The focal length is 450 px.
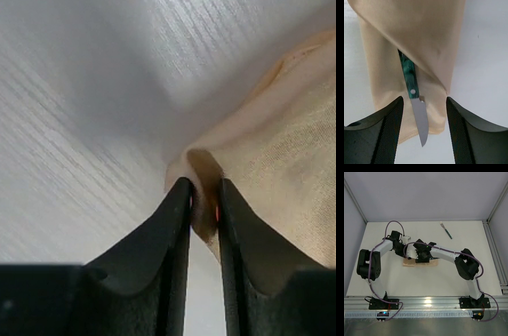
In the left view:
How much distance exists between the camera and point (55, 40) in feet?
0.467

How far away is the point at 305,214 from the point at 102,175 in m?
0.076

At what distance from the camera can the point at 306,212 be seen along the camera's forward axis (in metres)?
0.164

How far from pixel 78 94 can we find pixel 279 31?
0.236 feet

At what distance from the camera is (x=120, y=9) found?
140 millimetres

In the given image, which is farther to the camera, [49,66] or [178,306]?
[49,66]

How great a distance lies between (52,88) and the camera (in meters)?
0.150

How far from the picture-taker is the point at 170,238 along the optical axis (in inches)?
3.80

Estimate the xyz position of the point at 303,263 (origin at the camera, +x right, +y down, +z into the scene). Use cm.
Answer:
(2.5, 1.8, 8.2)

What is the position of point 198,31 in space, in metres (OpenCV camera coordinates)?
(0.010, -0.045, 0.147)

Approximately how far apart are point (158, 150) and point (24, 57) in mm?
55

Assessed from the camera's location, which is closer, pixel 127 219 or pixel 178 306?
pixel 178 306

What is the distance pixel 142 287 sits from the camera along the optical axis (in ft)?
0.214

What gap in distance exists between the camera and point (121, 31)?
5.65 inches

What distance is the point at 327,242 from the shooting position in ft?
0.562

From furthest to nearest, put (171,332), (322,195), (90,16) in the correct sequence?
(322,195)
(90,16)
(171,332)

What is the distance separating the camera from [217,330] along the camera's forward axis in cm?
21.8

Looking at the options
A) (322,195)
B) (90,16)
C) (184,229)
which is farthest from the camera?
(322,195)

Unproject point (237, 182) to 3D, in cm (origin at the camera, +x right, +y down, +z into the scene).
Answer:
(2.4, 0.5, 15.5)

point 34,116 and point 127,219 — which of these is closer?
point 34,116

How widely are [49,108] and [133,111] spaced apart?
2.8cm

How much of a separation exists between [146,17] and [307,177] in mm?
78
